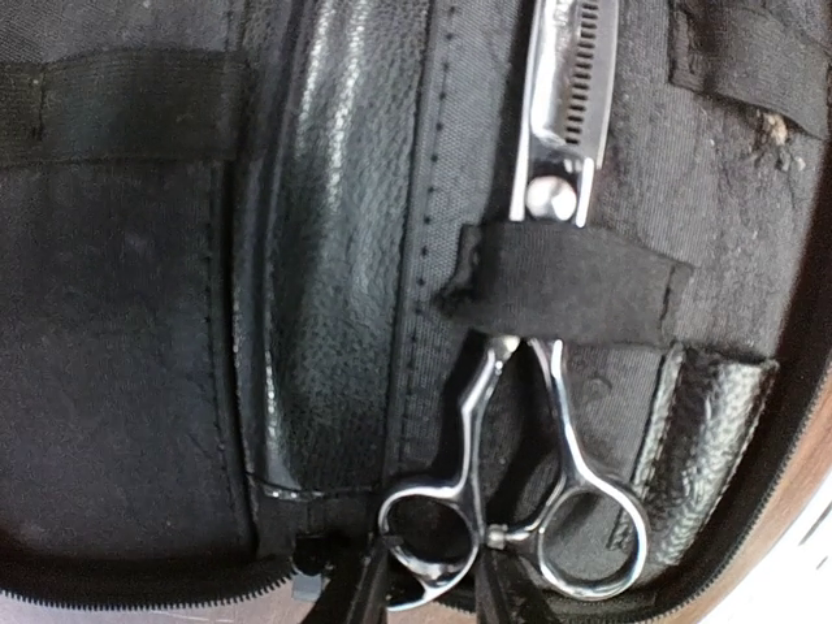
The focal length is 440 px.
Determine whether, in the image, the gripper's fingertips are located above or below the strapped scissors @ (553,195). below
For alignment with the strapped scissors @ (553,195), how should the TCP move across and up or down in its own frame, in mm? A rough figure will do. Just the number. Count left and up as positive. (-19, +78)
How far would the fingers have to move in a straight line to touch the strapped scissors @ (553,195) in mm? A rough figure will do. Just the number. 81
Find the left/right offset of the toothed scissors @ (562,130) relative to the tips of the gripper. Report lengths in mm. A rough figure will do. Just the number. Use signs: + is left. -21
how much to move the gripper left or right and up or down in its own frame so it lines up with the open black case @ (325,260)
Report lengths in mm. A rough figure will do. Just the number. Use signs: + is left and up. (+18, +67)
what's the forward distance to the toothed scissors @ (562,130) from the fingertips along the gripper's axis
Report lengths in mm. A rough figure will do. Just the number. 8
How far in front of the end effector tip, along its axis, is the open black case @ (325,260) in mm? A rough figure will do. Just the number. 7
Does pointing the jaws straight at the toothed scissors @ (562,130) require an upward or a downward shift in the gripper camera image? up
